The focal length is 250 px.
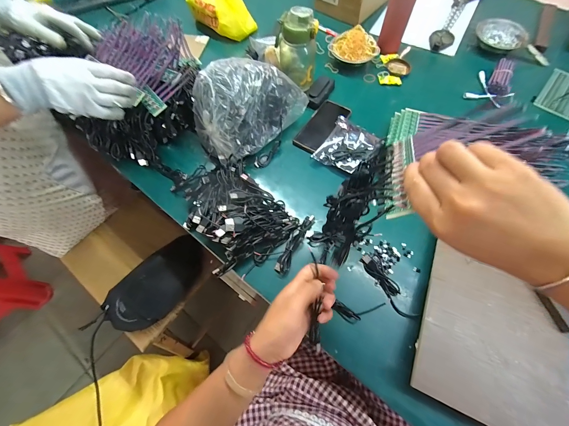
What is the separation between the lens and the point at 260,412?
0.418m

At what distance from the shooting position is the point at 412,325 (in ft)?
1.302

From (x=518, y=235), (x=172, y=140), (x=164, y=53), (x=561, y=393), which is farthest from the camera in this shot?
(x=172, y=140)

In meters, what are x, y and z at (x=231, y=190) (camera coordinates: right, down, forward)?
(-0.099, -0.043, 0.462)

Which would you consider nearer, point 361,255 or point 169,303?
point 361,255

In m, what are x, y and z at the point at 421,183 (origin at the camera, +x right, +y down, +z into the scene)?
(0.113, -0.024, 0.203)

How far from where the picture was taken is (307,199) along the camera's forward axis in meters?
0.514

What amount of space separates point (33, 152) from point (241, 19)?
613 millimetres

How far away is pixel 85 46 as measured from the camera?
0.484 metres

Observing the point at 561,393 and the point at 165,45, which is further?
the point at 165,45

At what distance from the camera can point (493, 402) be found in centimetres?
32.7

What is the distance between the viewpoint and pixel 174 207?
1.666ft

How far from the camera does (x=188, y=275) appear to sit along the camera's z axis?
0.613 meters

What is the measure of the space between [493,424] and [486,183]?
0.349 m

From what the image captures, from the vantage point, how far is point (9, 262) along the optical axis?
3.697 ft

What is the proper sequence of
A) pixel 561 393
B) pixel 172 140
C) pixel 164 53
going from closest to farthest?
pixel 561 393 → pixel 164 53 → pixel 172 140

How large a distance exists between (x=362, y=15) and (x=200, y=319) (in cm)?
116.4

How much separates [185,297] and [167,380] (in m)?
0.401

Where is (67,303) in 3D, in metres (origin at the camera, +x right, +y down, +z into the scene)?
(-1.009, 0.423, 1.143)

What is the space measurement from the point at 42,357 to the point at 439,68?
1.907 m

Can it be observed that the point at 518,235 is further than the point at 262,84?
No

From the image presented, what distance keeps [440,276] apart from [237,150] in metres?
0.438

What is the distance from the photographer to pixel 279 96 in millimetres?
514
